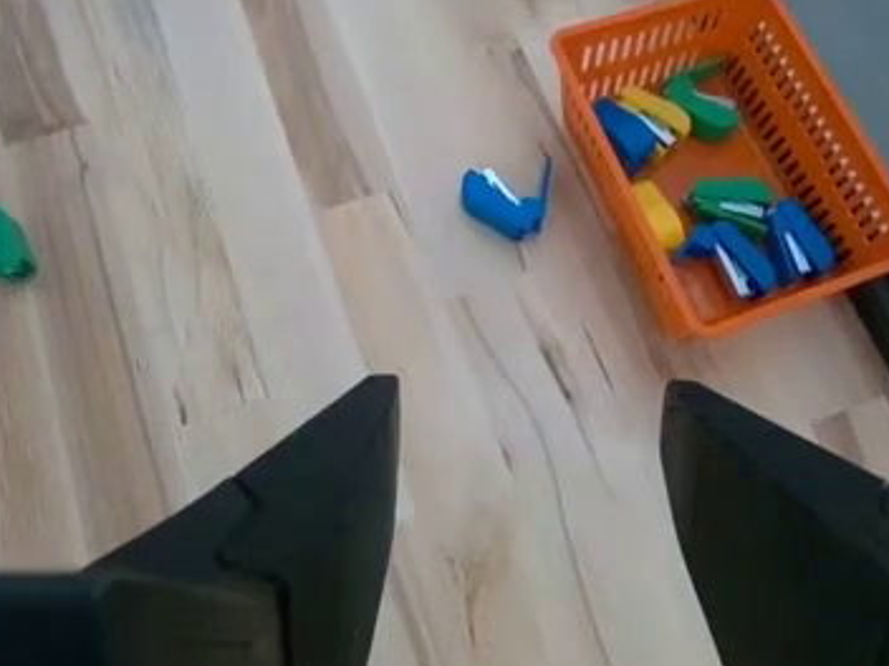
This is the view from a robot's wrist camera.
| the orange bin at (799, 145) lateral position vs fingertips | 0.15 meters to the right |
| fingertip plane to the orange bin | 0.29 meters |
